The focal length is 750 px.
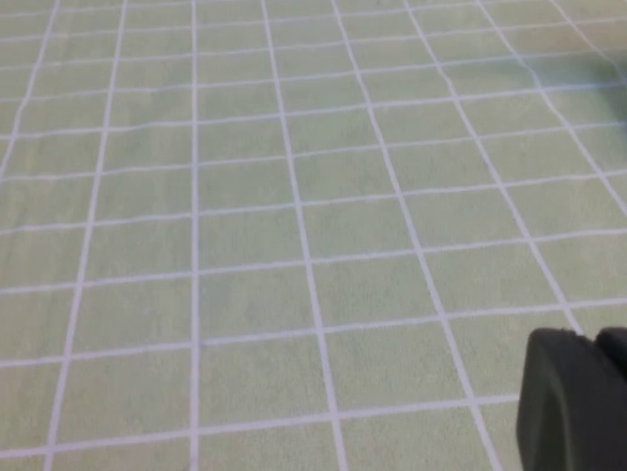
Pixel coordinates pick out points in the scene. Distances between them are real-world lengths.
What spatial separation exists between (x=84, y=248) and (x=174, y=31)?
8.66 inches

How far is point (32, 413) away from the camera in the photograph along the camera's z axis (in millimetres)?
270

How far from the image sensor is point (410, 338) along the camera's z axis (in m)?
0.291

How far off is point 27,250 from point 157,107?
129 mm

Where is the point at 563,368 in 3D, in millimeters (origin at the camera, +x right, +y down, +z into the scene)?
(34, 18, 103)

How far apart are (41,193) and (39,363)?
0.368ft

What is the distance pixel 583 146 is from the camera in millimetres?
386

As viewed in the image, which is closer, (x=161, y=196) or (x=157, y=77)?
(x=161, y=196)

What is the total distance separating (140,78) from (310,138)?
126 mm

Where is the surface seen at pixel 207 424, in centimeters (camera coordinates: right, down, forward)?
(-3.7, 6.7, 26.4)

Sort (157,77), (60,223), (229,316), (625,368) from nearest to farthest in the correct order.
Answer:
(625,368) → (229,316) → (60,223) → (157,77)

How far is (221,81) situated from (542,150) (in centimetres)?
19.0

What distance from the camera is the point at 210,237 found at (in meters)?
0.340

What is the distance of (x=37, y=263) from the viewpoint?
1.084ft

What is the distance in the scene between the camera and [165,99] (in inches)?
17.12

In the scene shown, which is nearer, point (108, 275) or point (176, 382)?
point (176, 382)

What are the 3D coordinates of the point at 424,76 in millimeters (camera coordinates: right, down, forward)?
(66, -95, 447)

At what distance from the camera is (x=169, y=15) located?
52.2 cm

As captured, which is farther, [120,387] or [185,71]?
[185,71]

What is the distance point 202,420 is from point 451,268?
4.88 inches

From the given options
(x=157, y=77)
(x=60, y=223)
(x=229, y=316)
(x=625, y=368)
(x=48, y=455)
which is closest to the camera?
(x=625, y=368)

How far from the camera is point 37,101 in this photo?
1.436ft

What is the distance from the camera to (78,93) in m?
0.443
